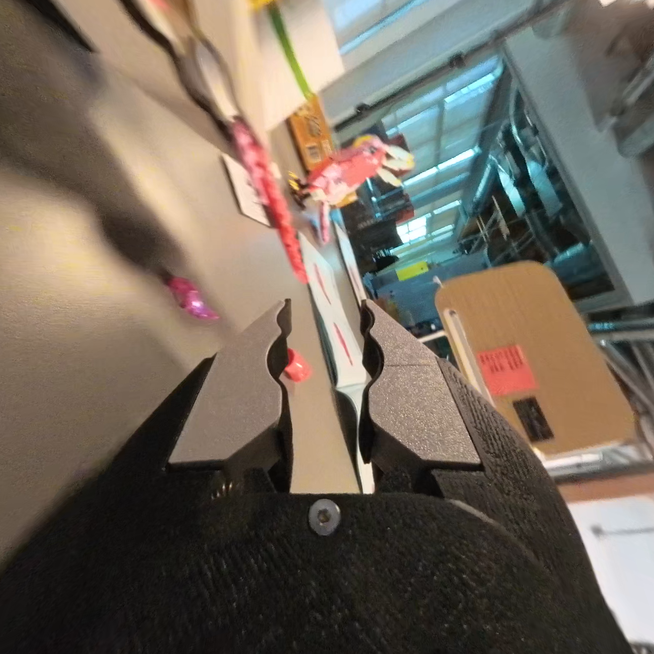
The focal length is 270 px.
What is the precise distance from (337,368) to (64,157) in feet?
0.80

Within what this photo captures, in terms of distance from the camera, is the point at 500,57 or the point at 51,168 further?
the point at 500,57

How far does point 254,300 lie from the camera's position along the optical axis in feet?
0.65

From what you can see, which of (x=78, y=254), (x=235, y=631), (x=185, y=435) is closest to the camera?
(x=235, y=631)

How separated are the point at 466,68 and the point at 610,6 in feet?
3.67

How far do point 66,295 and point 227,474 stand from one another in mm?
80

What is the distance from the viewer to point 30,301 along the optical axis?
0.08m

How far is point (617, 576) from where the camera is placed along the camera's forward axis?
3590 millimetres

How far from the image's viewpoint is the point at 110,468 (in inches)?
2.44

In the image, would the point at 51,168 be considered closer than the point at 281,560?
No

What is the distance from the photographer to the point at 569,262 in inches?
138.37

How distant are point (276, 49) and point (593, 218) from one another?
10.563 ft

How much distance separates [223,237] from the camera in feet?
0.61

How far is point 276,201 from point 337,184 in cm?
26.0

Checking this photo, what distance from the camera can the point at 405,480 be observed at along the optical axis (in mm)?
59

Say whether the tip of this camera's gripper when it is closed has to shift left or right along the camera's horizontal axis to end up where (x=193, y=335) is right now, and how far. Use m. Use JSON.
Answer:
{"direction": "left", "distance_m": 0.064}

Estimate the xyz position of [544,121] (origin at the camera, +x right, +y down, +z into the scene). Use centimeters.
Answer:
(199.3, -188.1, 251.0)

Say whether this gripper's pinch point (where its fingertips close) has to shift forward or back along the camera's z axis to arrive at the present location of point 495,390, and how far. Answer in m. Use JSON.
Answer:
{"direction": "forward", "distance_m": 0.325}

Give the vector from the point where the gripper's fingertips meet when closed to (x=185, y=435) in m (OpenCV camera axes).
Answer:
(-0.035, 0.041, -0.084)

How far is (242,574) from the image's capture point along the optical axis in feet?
0.14

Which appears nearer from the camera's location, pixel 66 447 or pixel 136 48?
pixel 66 447

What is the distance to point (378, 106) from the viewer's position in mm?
890

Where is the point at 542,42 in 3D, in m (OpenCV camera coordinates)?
(1.999, -2.643, 2.546)

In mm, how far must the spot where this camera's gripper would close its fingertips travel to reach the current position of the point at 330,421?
139

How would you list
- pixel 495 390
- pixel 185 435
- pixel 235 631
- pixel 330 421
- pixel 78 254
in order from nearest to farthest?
1. pixel 235 631
2. pixel 185 435
3. pixel 78 254
4. pixel 330 421
5. pixel 495 390

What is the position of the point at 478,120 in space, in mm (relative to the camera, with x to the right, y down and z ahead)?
(2395, -3275, 4350)

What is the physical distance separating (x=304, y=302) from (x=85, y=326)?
207 millimetres
